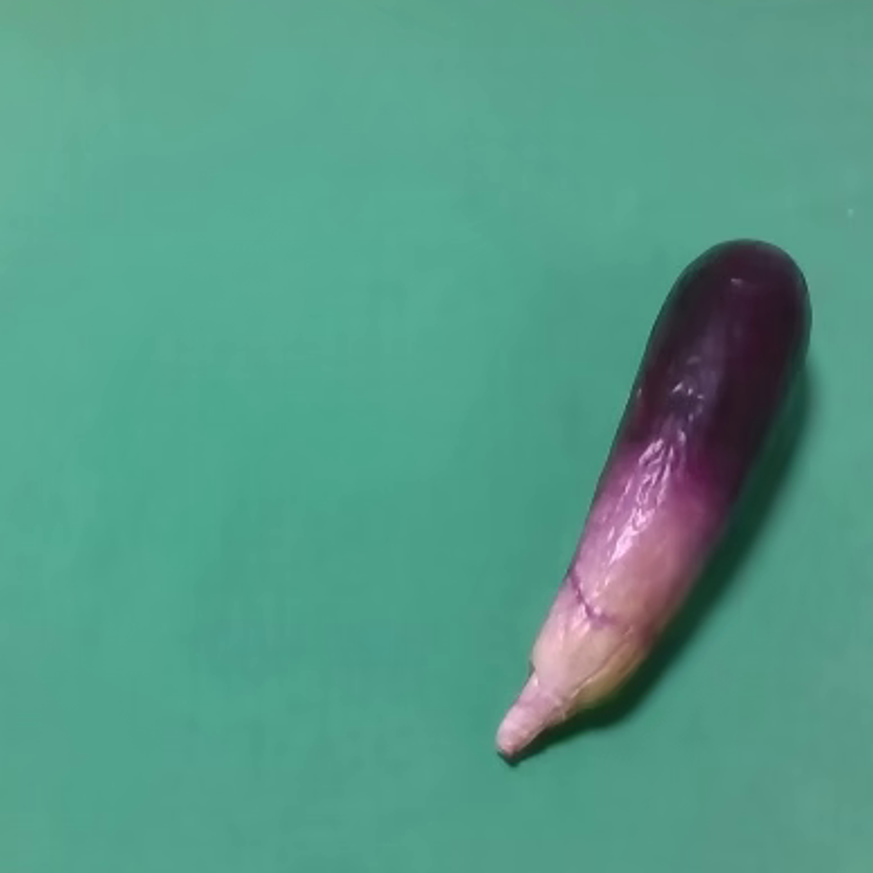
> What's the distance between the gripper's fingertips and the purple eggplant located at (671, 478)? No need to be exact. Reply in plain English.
Straight-line range from the fingertips to the purple eggplant located at (671, 478): 25 centimetres.
